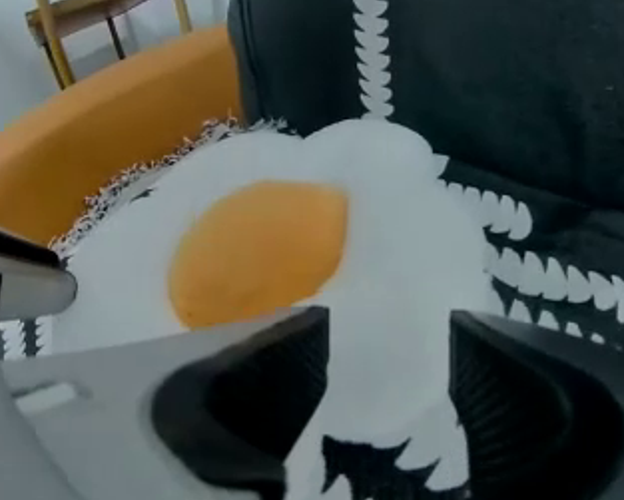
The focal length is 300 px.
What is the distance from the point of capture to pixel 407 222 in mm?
165

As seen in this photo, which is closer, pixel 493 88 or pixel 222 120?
pixel 493 88

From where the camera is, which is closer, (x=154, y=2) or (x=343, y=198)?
(x=343, y=198)

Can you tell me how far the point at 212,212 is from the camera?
22.3 centimetres

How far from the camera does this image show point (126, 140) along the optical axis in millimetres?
367

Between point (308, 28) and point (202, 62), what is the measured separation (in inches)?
6.70

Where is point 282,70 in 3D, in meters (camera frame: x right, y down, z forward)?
(-0.051, -0.239, 0.369)

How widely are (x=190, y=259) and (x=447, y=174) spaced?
0.755 feet

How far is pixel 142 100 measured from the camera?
357 millimetres

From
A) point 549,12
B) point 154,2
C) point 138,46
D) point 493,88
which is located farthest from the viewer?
point 138,46

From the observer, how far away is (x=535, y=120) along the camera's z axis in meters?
0.18

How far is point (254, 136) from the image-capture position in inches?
11.24

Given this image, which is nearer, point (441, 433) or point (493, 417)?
point (493, 417)

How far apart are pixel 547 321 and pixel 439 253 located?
7.9 cm

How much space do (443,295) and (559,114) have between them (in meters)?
0.18

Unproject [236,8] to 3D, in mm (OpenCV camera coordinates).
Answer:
(-133, -340, 360)

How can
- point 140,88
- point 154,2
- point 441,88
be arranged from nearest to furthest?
point 441,88, point 140,88, point 154,2

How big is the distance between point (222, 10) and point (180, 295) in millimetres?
609

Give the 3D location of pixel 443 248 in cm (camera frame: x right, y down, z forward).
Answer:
(6.8, 0.1, 15.0)

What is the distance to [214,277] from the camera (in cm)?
19.0

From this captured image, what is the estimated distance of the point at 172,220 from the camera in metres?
0.23

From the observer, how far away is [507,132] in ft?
0.69

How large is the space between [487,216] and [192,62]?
42.2cm
